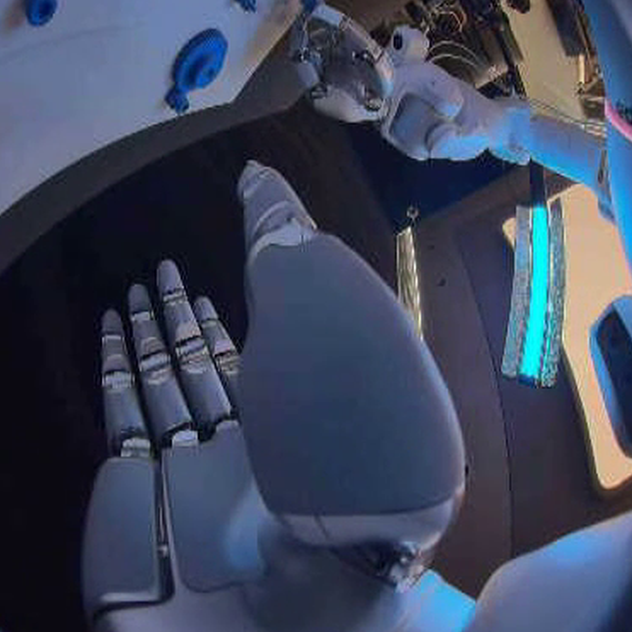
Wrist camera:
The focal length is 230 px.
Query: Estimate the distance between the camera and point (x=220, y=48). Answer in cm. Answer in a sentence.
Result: From where the picture was taken, point (x=220, y=48) is about 14.1 cm away.
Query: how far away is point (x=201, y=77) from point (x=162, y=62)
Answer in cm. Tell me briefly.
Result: The distance separating point (x=162, y=62) and point (x=201, y=77) is roughly 4.4 cm.
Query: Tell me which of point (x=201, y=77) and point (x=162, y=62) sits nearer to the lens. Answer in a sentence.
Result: For point (x=201, y=77) versus point (x=162, y=62), closer to the camera is point (x=162, y=62).
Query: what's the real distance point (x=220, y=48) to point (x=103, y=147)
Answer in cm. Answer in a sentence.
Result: The vector from point (x=220, y=48) to point (x=103, y=147) has a length of 14.0 cm.
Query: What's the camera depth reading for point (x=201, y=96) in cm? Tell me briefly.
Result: The distance from the camera to point (x=201, y=96) is 20.7 cm.
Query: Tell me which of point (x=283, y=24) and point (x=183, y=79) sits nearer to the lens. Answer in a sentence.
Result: Looking at point (x=283, y=24) and point (x=183, y=79), the camera sits closer to point (x=183, y=79).
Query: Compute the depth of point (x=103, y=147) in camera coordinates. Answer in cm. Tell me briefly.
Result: In camera coordinates, point (x=103, y=147) has a depth of 13.2 cm.
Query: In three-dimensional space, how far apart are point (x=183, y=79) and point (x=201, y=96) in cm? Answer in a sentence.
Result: The segment joining point (x=183, y=79) and point (x=201, y=96) has a length of 8.4 cm.
